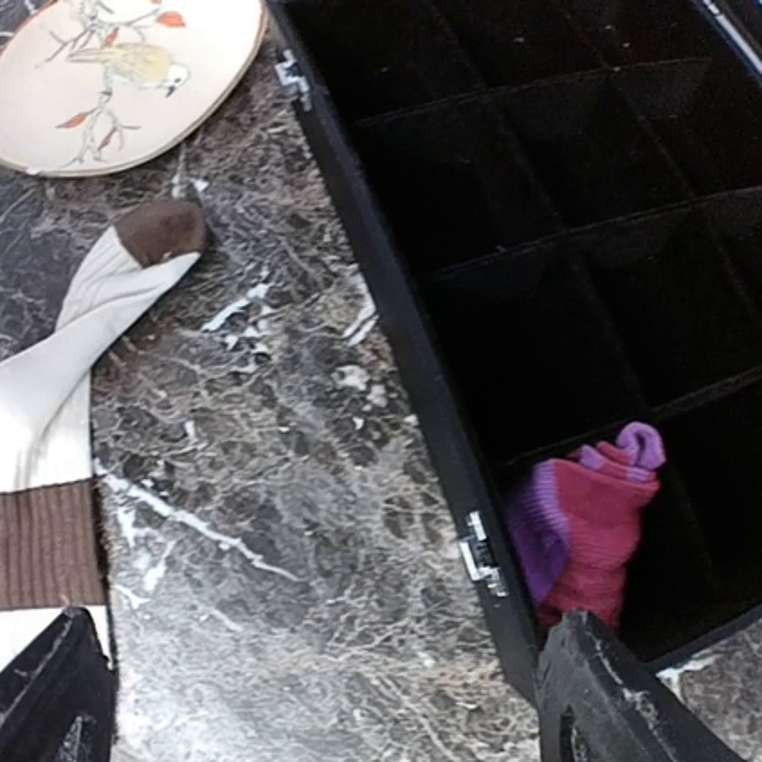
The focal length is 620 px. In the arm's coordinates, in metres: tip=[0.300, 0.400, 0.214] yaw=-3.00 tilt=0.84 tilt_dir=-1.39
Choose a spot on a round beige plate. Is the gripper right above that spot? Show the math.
Round beige plate: pixel (99, 85)
Going straight down, the gripper lands at: (350, 602)
Error right in the image ≈ -0.156 m
Error up in the image ≈ 0.307 m
Image right, in the arm's axes = (cos(yaw), sin(yaw)) = (cos(-3.00), sin(-3.00)) = (-0.990, -0.141)
Image up, in the arm's axes = (-sin(yaw), cos(yaw)) = (0.141, -0.990)
Move = error right · image right + error up · image up = -0.156 · (-0.990, -0.141) + 0.307 · (0.141, -0.990) = (0.198, -0.282) m
New position = tip + move = (0.300, 0.400) + (0.198, -0.282) = (0.498, 0.118) m
Length of the move = √(0.198² + (-0.282)²) = 0.345 m
Lined up (within 0.02 m)? 0.345 ≥ 0.02, so no
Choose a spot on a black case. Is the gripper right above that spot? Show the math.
Black case: pixel (489, 175)
Going straight down, the gripper lands at: (350, 602)
Error right in the image ≈ 0.074 m
Error up in the image ≈ 0.207 m
Image right, in the arm's axes = (cos(yaw), sin(yaw)) = (cos(-3.00), sin(-3.00)) = (-0.990, -0.141)
Image up, in the arm's axes = (-sin(yaw), cos(yaw)) = (0.141, -0.990)
Move = error right · image right + error up · image up = 0.074 · (-0.990, -0.141) + 0.207 · (0.141, -0.990) = (-0.044, -0.215) m
New position = tip + move = (0.300, 0.400) + (-0.044, -0.215) = (0.256, 0.185) m
Length of the move = √((-0.044)² + (-0.215)²) = 0.219 m
Lined up (within 0.02 m)? 0.219 ≥ 0.02, so no
